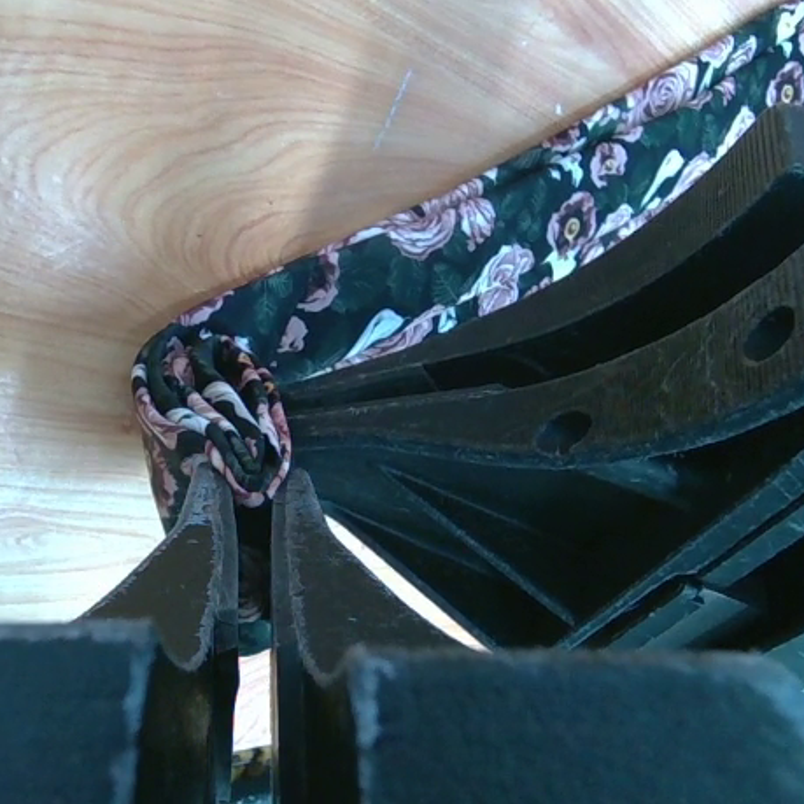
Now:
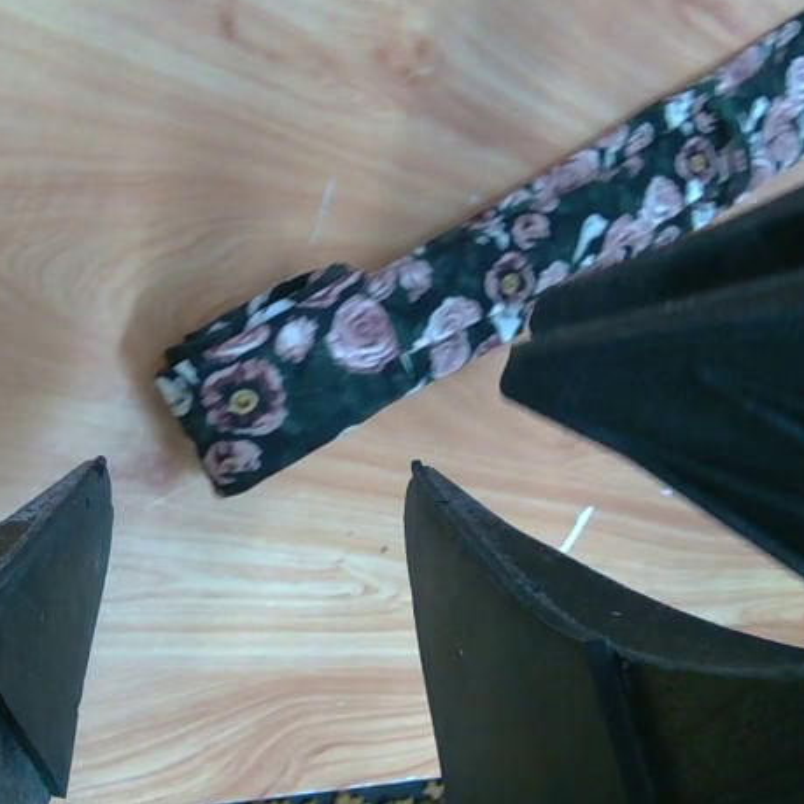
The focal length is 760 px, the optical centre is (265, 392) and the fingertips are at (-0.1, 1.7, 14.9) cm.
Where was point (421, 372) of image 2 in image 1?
[463, 320]
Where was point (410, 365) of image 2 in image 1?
[455, 313]
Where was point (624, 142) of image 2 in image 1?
[727, 57]
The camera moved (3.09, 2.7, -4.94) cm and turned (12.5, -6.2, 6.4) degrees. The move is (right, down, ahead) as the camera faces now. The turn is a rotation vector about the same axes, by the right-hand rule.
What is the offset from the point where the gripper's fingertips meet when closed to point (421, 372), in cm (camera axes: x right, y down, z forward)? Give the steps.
Same point in image 1: (463, 320)
Lens distortion: small
Without the rotation = (463, 320) rotated by (-12.5, 6.2, -6.4) degrees = (554, 459)
Disparity in x = 554 - 421 = 133 px
Pixels from centre = 554 - 265 = 289 px
Depth = (focal length * move right - pixels from centre * move ahead) / disparity = (760 * 3.09 - 289 * (-4.94)) / 133 = (2348.4 - (-1427.66)) / 133 = 3776.06 / 133 = 28.4 cm
Right of the camera = (x - centre x) * depth / focal length = (421 - 265) * 28.4 / 760 = 5.8 cm
Down from the camera = (y - centre y) * depth / focal length = (372 - 392) * 28.4 / 760 = -0.7 cm
Offset = (right, down, depth) - fingertips = (5.8, -0.7, 28.4) - (-0.1, 1.7, 14.9) = (5.9, -2.4, 13.5) cm
Between the fingers? no
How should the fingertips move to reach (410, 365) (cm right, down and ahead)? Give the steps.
Same point in image 1: (455, 313)
Lens distortion: small
Without the rotation = (455, 313) rotated by (-12.5, 6.2, -6.4) degrees = (544, 453)
Disparity in x = 544 - 410 = 134 px
Pixels from centre = 544 - 265 = 279 px
Depth = (focal length * move right - pixels from centre * move ahead) / disparity = (760 * 3.09 - 279 * (-4.94)) / 134 = (2348.4 - (-1378.26)) / 134 = 3726.66 / 134 = 27.8 cm
Right of the camera = (x - centre x) * depth / focal length = (410 - 265) * 27.8 / 760 = 5.3 cm
Down from the camera = (y - centre y) * depth / focal length = (365 - 392) * 27.8 / 760 = -1.0 cm
Offset = (right, down, depth) - fingertips = (5.3, -1.0, 27.8) - (-0.1, 1.7, 14.9) = (5.4, -2.7, 12.9) cm
Between the fingers? no
